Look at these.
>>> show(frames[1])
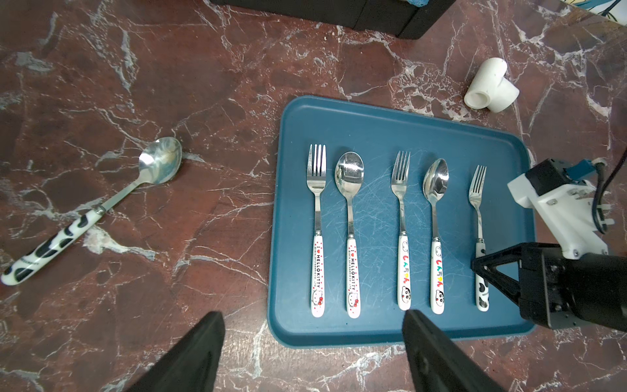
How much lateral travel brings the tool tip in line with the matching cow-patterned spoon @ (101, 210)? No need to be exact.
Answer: 21 centimetres to the left.
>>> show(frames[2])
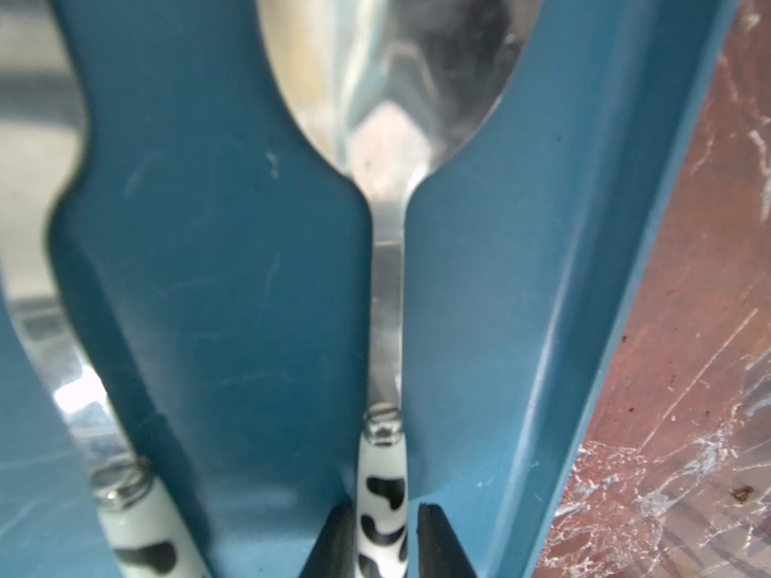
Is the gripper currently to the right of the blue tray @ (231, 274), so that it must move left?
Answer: Yes.
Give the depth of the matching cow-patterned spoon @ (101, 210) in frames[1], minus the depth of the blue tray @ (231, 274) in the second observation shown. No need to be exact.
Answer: 15 centimetres.
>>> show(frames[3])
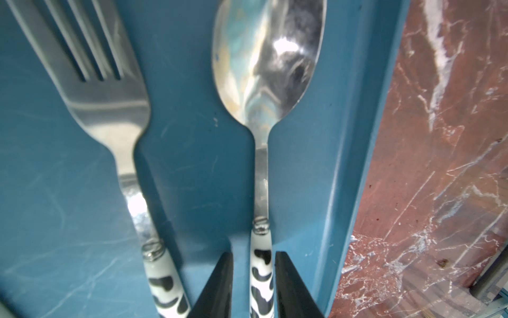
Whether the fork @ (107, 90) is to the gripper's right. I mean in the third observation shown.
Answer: No.
